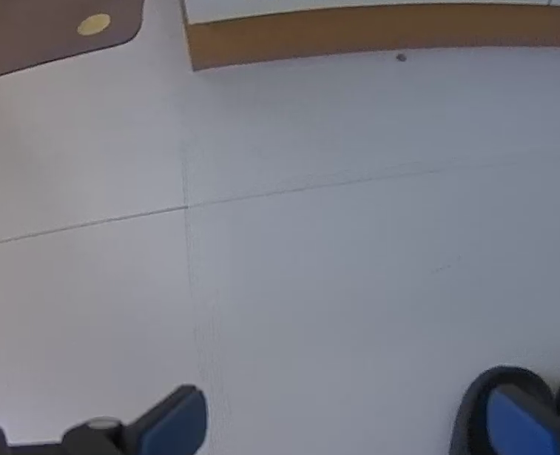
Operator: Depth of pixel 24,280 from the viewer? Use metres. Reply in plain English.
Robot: Pixel 24,280 has a depth from the camera of 0.565 m.
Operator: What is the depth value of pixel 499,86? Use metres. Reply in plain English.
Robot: From where the picture was taken, pixel 499,86 is about 0.681 m away.
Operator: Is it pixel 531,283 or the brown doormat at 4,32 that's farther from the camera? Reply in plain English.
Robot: Comparing how far pixel 531,283 and the brown doormat at 4,32 are from the camera, the farther is the brown doormat at 4,32.
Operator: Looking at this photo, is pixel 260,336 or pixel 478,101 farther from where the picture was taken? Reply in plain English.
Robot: Of pixel 260,336 and pixel 478,101, the camera is farther from pixel 478,101.
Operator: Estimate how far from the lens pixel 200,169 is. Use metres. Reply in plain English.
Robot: Measured from the camera, pixel 200,169 is 0.629 m away.
